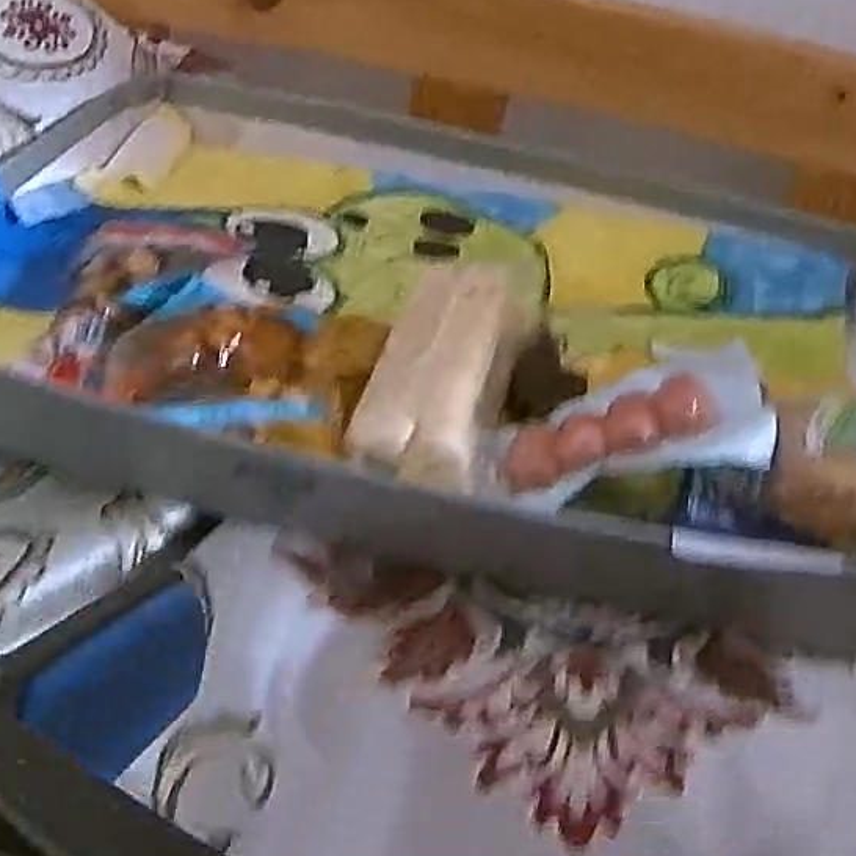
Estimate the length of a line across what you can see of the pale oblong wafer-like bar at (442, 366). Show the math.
True size ≈ 4.1 cm
Edges: (382, 350), (508, 385)
Size in the image = √((508 − 382)² + (385 − 350)²) = 131 px
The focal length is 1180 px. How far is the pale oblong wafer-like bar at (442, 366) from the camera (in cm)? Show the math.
Depth = focal length × true size ÷ size in the image = 1180 × 4.1 ÷ 131 = 36.9 cm
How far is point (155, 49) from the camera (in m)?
0.551
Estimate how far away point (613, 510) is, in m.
0.320
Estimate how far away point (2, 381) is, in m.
0.314
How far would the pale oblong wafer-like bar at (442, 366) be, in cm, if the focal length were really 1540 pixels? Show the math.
Depth = focal length × true size ÷ size in the image = 1540 × 4.1 ÷ 131 = 48.2 cm
